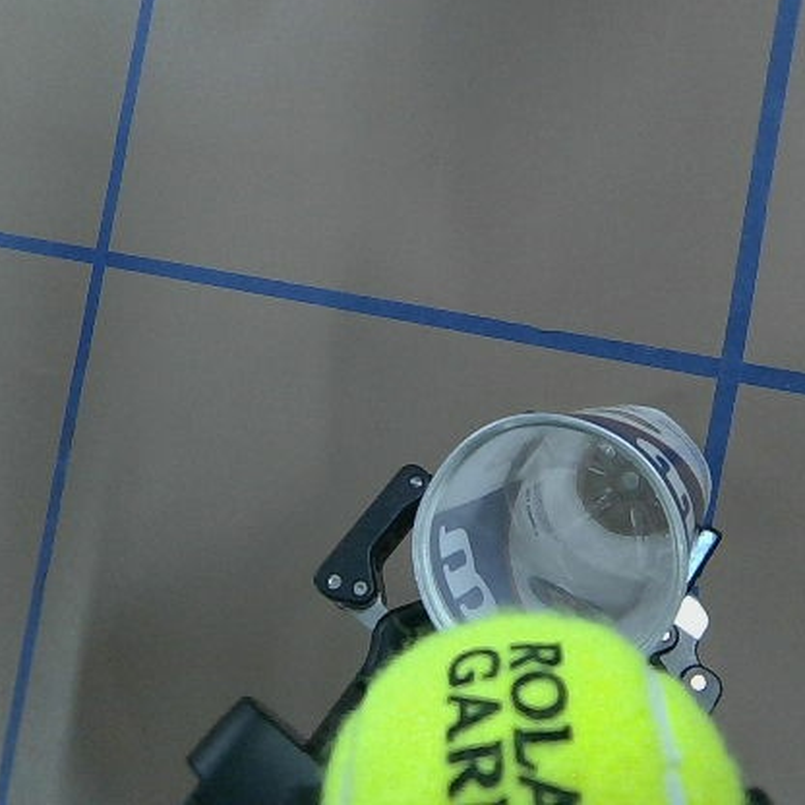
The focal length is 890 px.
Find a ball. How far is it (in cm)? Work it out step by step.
Pixel: (515, 707)
Edge pixels: (357, 709), (699, 709)
Size in the image = 699 - 357 = 342 px
True size: about 4.8 cm
Distance from the camera = focal length * true size / size in the image = 890 * 4.8 / 342 = 12.5 cm
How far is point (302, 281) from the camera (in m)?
0.530
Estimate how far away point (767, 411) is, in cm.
42.7
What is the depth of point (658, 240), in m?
0.452
